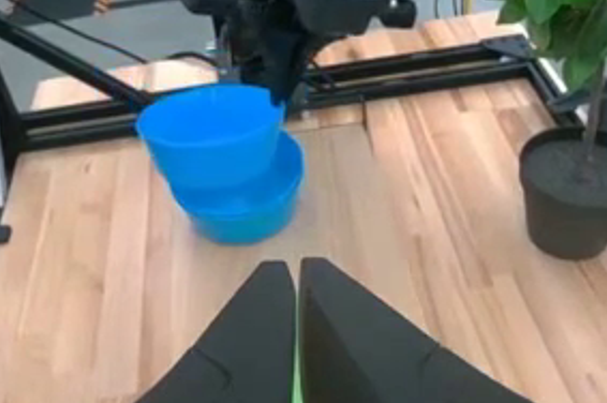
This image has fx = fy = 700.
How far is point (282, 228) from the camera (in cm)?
61.2
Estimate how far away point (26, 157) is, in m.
0.993
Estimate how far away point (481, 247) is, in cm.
75.0
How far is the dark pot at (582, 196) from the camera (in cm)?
70.7
